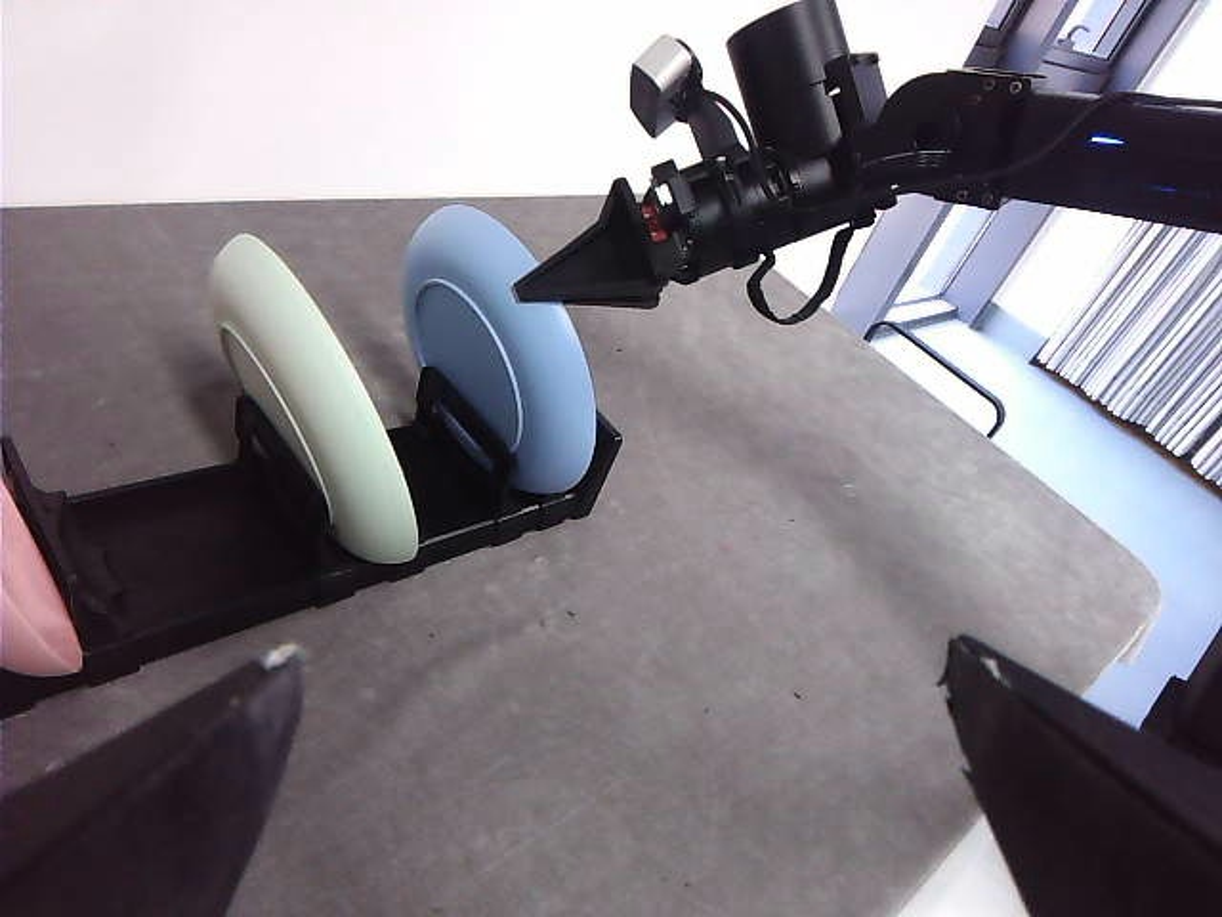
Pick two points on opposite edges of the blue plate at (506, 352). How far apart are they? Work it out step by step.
True span ≈ 18.0 cm
Edge pixels: (416, 231), (590, 459)
Apparent span = √((590 - 416)² + (459 - 231)²) = 287 px
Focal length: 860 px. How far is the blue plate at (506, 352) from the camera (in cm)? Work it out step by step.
Distance = focal length × true span / apparent span = 860 × 18.0 / 287 = 53.9 cm
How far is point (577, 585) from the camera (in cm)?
60.3
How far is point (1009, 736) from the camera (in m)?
0.10
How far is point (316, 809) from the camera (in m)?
0.43
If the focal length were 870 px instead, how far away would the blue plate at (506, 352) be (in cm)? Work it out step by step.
Distance = focal length × true span / apparent span = 870 × 18.0 / 287 = 54.6 cm
